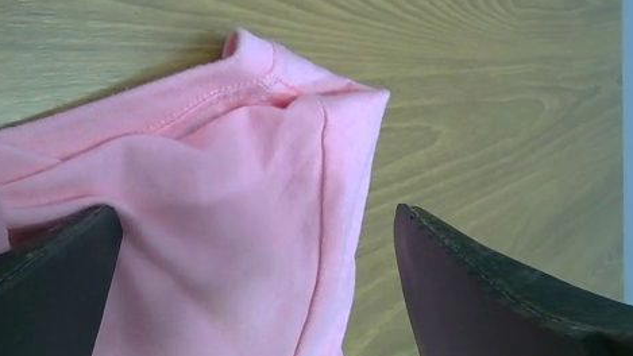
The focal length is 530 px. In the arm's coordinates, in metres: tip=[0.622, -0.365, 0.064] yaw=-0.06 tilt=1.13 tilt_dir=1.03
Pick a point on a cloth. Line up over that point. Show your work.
Cloth: at (232, 163)
Spot straight below the gripper: (213, 212)
Gap right in the picture ≈ 0.007 m
Gap up in the picture ≈ 0.015 m
Picture right, in the arm's axes = (cos(yaw), sin(yaw)) = (cos(-0.06), sin(-0.06)) = (0.998, -0.060)
Picture up, in the arm's axes = (-sin(yaw), cos(yaw)) = (0.060, 0.998)
Move = gap right × picture right + gap up × picture up = 0.007 × (0.998, -0.060) + 0.015 × (0.060, 0.998) = (0.008, 0.015) m
New position = tip + move = (0.622, -0.365) + (0.008, 0.015) = (0.630, -0.350) m
Distance to move = √(0.008² + 0.015²) = 0.017 m
Lined up to begin with (within 0.02 m)? 0.017 < 0.02, so yes
